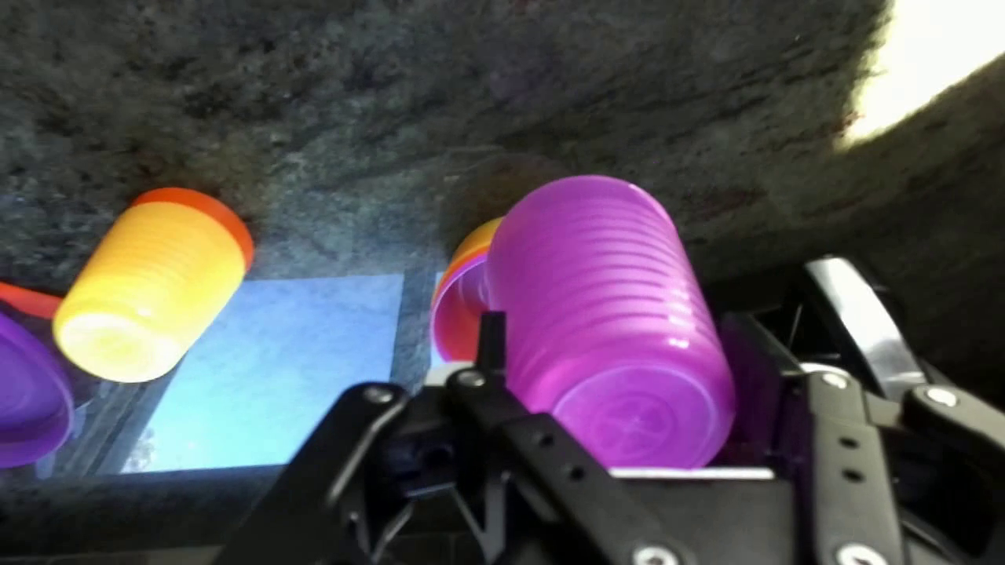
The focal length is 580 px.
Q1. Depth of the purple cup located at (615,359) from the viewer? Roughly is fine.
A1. 14 cm

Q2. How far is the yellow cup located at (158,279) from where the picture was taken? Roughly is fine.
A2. 30 cm

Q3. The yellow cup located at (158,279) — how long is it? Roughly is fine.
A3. 12 cm

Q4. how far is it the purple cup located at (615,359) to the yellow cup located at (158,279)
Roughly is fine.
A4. 26 cm

